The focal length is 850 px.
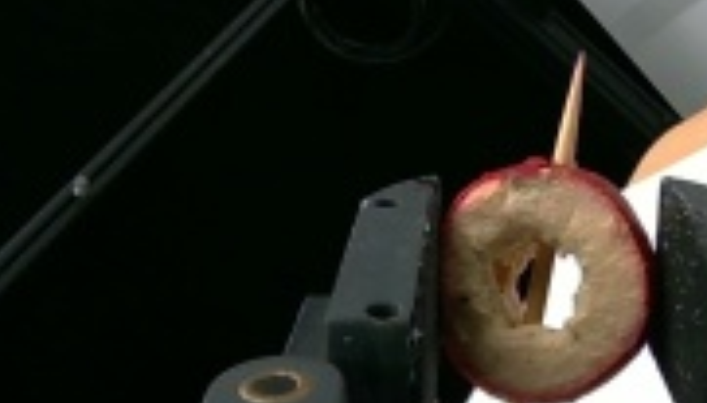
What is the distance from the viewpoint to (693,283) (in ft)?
0.29

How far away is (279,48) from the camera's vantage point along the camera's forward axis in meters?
1.41

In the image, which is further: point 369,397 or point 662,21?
point 662,21

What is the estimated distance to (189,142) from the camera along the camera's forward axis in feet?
4.29

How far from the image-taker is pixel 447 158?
4.808 ft

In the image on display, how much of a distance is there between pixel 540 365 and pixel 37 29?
129.4 centimetres

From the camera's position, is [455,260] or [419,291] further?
[455,260]

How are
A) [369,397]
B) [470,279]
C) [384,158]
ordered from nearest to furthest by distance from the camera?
[369,397] → [470,279] → [384,158]

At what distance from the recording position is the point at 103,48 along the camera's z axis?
1.31 m

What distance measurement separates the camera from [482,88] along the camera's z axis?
1.53 meters

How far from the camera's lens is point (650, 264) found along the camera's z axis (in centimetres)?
10.3

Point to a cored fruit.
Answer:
(544, 279)

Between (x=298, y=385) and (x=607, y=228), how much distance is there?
0.05 metres

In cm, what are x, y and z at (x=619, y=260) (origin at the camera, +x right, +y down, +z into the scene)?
(3.3, 0.7, 10.2)

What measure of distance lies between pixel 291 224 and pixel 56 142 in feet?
1.13

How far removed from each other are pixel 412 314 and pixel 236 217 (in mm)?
1240

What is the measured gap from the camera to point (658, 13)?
163.4 cm

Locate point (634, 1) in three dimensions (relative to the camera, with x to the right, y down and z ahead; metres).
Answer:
(0.570, -0.404, 1.652)
